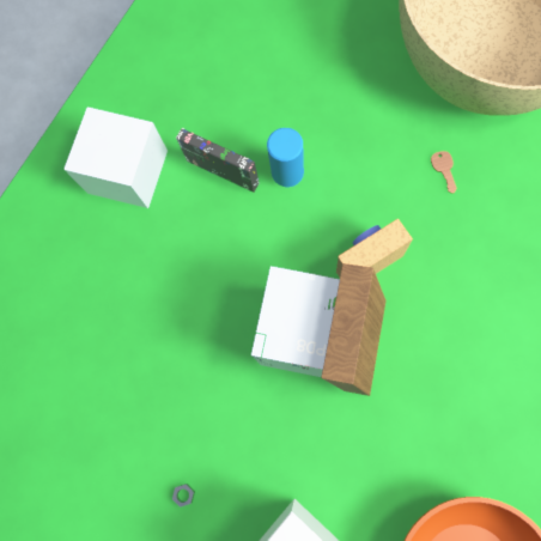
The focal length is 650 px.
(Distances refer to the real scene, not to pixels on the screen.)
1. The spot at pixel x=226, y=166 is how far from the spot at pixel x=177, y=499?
11.3 inches
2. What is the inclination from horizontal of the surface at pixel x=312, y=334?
0°
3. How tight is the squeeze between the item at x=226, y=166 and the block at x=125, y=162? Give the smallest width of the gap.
0.9 inches
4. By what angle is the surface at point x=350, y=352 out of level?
11°
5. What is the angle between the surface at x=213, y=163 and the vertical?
0°
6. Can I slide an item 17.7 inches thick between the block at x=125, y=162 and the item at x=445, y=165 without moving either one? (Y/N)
N
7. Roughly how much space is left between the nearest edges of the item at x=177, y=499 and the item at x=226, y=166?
10.5 inches
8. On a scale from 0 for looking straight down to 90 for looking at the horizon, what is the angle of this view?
14°
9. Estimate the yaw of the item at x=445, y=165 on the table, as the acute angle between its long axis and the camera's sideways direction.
75°
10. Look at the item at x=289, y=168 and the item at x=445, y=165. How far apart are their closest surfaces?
4.8 inches
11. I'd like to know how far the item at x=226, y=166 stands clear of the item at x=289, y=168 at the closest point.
0.5 inches
